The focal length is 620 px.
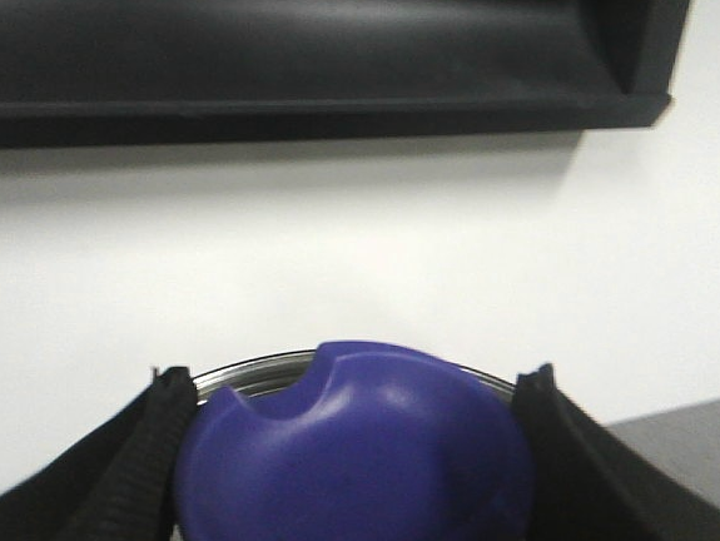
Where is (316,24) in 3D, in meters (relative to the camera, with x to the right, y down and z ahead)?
(-0.025, -0.142, 0.351)

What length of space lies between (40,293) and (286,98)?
195mm

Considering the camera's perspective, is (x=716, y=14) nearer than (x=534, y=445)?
No

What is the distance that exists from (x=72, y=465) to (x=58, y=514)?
0.01m

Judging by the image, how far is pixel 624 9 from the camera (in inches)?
16.00

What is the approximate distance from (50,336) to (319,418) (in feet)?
1.10

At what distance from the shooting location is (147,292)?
40.8 cm

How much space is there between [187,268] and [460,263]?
0.21 meters

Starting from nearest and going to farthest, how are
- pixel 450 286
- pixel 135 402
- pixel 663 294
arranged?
pixel 135 402, pixel 450 286, pixel 663 294

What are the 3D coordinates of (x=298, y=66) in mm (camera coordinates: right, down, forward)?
(-35, -116, 348)

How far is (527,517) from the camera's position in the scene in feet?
0.34

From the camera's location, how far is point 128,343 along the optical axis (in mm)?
415

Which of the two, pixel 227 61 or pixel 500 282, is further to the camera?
pixel 500 282

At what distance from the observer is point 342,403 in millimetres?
119

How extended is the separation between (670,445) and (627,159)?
0.27m

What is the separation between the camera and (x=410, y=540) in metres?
0.11

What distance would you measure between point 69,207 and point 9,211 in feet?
0.10

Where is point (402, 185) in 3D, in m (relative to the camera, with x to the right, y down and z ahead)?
(0.031, -0.062, 0.450)

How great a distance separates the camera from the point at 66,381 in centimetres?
40.9

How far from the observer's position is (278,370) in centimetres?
17.6

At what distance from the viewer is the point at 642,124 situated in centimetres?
43.1

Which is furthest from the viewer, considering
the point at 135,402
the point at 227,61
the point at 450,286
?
the point at 450,286

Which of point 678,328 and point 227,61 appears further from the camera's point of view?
point 678,328
